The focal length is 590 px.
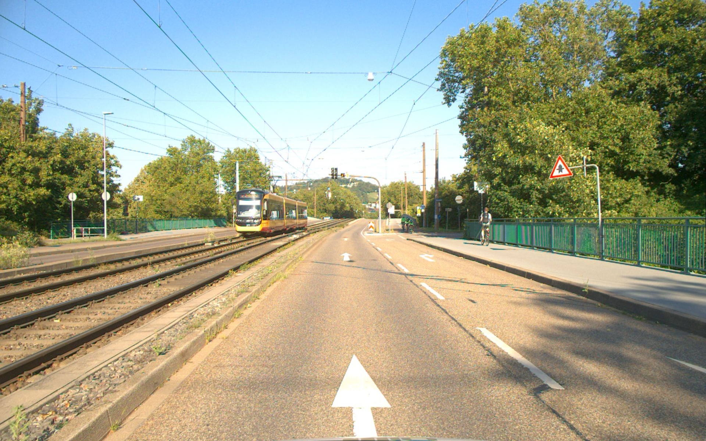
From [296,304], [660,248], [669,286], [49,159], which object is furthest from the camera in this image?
[49,159]

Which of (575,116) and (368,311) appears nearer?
(368,311)

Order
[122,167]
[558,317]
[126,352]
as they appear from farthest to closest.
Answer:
[122,167], [558,317], [126,352]

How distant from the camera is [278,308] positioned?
10174 millimetres

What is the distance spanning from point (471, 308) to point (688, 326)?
3.28 meters

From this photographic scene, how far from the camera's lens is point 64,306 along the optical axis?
9.79m

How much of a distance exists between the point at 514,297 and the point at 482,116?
31287 mm

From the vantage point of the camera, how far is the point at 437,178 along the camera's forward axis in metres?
71.3

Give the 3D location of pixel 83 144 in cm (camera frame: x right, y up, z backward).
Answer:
(-2167, 545, -4666)

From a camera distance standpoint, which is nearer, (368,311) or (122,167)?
(368,311)

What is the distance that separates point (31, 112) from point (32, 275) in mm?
35302

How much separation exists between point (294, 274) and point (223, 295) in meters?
5.69

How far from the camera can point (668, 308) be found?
9.26 metres

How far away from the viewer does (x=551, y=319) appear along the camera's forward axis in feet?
30.2

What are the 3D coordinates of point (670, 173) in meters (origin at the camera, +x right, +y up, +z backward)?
(22.99, 3.04, -43.76)

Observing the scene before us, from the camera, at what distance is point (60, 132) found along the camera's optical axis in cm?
4713

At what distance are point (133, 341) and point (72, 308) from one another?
4.04m

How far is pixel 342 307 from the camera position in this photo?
402 inches

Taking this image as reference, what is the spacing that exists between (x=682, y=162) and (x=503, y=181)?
13.8 metres

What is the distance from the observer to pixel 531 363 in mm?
6293

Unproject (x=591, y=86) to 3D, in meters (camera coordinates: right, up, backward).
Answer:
(16.19, 8.63, -41.26)

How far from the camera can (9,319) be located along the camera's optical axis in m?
8.16
